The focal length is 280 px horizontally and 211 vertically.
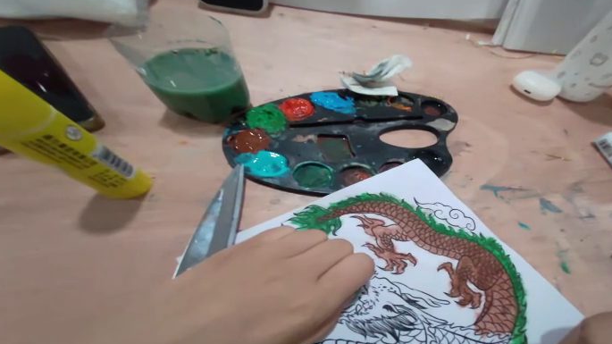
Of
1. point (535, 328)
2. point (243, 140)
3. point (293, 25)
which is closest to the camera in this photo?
point (535, 328)

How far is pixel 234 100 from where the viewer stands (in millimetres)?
261

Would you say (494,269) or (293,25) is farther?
(293,25)

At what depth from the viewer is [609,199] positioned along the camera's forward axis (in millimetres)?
210

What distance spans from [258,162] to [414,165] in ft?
0.41

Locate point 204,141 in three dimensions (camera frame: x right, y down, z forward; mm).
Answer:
(-78, -31, 261)

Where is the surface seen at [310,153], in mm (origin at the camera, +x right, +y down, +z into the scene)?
(6, -19, 241)

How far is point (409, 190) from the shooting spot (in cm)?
21.5

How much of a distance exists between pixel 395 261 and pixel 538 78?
322mm

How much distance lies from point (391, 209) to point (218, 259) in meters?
0.12

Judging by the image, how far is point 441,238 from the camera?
0.627 feet

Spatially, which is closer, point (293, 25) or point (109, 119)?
point (109, 119)

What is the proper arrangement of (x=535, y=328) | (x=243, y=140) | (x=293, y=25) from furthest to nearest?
(x=293, y=25)
(x=243, y=140)
(x=535, y=328)

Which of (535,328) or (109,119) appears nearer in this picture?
(535,328)

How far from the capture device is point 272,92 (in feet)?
0.98

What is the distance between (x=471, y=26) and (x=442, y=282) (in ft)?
1.50

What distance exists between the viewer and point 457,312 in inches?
6.20

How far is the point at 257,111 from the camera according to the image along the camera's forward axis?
0.27 meters

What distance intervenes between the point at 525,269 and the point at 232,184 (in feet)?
0.76

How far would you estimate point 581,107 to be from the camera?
0.961 feet

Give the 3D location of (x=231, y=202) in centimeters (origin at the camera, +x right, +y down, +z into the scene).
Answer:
(-4.9, 2.9, 21.1)

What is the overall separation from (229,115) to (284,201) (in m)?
0.11

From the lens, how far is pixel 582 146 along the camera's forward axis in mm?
251
